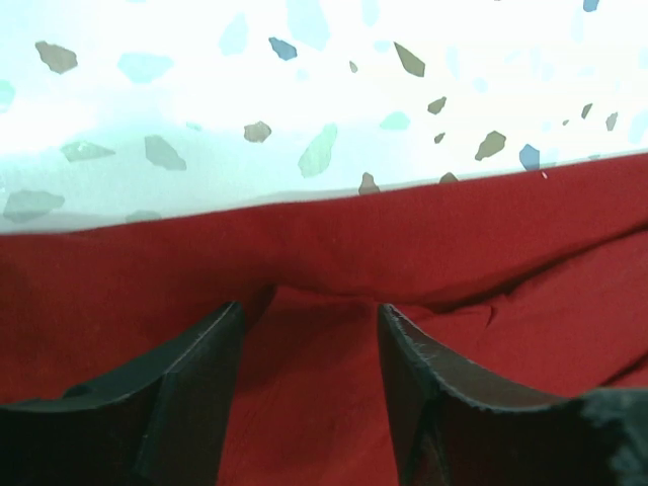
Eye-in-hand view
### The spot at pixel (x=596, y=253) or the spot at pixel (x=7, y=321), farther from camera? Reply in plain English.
The spot at pixel (x=596, y=253) is farther.

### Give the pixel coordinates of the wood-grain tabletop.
I can't tell, because I don't see any wood-grain tabletop.

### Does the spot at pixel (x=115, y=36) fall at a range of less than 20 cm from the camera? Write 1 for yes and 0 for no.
1

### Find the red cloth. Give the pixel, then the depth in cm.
(x=406, y=243), 17.1 cm

